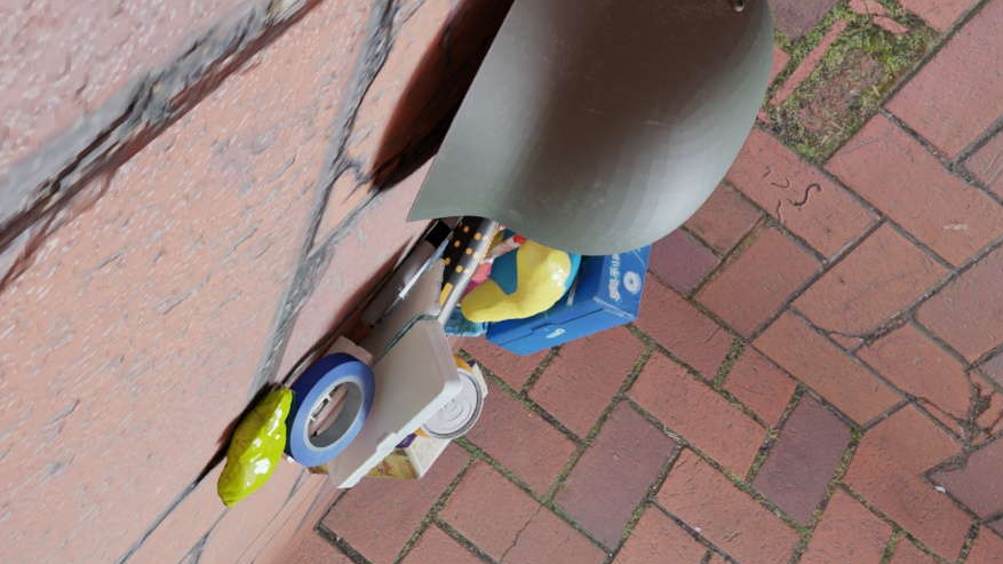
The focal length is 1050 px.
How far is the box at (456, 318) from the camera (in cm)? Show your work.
Edges: (451, 234), (451, 336)
Real span ≈ 11.0 cm
Span in pixels = 336 - 234 = 102 px
Depth = focal length * real span / span in pixels = 1050 * 11.0 / 102 = 113.2 cm
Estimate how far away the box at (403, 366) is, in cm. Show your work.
Edges: (441, 261), (336, 487)
Real span ≈ 21.5 cm
Span in pixels = sqrt((441 - 336)^2 + (487 - 261)^2) = 249 px
Depth = focal length * real span / span in pixels = 1050 * 21.5 / 249 = 90.7 cm
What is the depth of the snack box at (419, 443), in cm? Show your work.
Edges: (475, 361), (384, 478)
Real span ≈ 15.0 cm
Span in pixels = sqrt((475 - 384)^2 + (478 - 361)^2) = 148 px
Depth = focal length * real span / span in pixels = 1050 * 15.0 / 148 = 106.4 cm
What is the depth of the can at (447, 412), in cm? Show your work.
Edges: (417, 320), (459, 436)
Real span ≈ 11.5 cm
Span in pixels = sqrt((459 - 417)^2 + (436 - 320)^2) = 123 px
Depth = focal length * real span / span in pixels = 1050 * 11.5 / 123 = 98.2 cm
